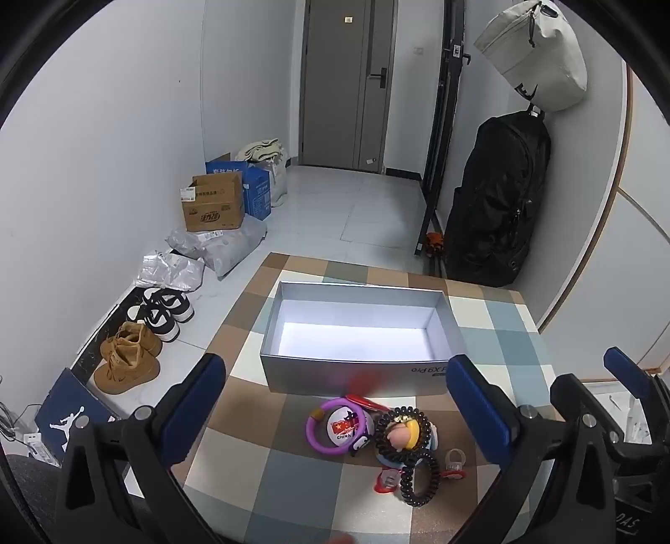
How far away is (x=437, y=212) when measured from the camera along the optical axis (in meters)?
1.437

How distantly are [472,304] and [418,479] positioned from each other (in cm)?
26.3

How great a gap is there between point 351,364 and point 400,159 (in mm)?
2443

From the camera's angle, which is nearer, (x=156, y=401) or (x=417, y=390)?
(x=417, y=390)

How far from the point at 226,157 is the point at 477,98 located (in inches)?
53.20

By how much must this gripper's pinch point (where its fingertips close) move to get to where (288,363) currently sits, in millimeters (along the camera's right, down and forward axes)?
(-36, 28, 67)

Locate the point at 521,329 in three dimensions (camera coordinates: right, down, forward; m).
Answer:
(0.277, 0.065, 0.305)

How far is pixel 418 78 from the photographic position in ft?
5.391

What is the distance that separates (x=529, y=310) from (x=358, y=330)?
43.4cm

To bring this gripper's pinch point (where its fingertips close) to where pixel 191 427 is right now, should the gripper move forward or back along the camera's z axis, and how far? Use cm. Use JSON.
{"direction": "back", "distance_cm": 6.3}

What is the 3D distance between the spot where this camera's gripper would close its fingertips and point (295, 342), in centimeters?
15.8

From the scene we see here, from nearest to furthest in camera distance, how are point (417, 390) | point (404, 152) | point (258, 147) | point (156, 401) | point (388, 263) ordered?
1. point (417, 390)
2. point (156, 401)
3. point (388, 263)
4. point (258, 147)
5. point (404, 152)

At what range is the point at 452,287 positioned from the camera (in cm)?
37.7

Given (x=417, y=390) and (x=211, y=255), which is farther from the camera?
(x=211, y=255)

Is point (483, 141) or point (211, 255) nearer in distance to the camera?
point (483, 141)

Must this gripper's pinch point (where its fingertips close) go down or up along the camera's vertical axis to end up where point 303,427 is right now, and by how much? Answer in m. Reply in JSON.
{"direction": "down", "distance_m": 0.092}

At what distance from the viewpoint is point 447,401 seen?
9.01 inches

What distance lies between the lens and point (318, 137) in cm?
220.4

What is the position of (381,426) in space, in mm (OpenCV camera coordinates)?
(40, 119, 193)

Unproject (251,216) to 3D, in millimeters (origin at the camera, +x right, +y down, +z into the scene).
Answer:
(-420, -352, 1231)

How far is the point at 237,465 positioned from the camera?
6.62 inches

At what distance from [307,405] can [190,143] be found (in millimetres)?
1251

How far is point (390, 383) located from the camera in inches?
8.48

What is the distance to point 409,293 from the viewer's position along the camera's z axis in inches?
10.77

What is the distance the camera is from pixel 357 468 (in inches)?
6.98

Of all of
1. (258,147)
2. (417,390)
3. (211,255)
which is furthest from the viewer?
(258,147)

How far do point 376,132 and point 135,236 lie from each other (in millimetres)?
2129
